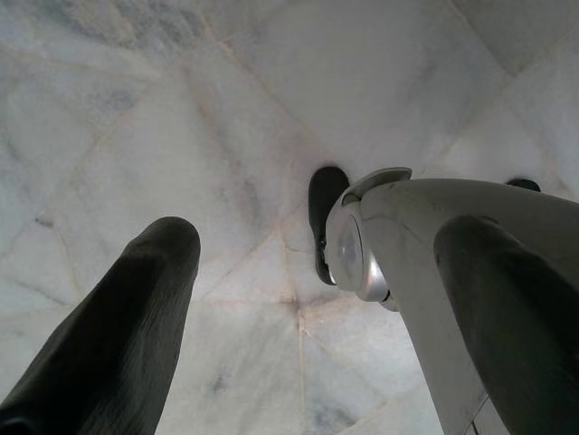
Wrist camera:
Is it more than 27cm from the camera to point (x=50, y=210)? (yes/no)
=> yes
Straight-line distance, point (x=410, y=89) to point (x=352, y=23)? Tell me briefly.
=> 13.1cm or so.
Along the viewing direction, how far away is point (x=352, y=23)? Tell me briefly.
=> 54.5cm, roughly.
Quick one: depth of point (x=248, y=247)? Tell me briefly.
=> Around 60.0cm.
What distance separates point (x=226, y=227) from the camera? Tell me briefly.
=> Roughly 59.6cm.
